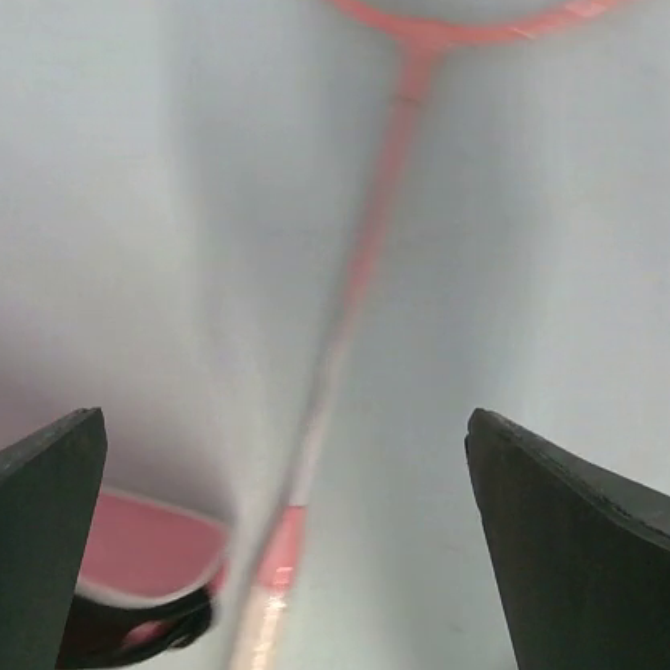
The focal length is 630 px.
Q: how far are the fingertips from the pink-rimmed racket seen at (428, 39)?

roughly 0.204 metres

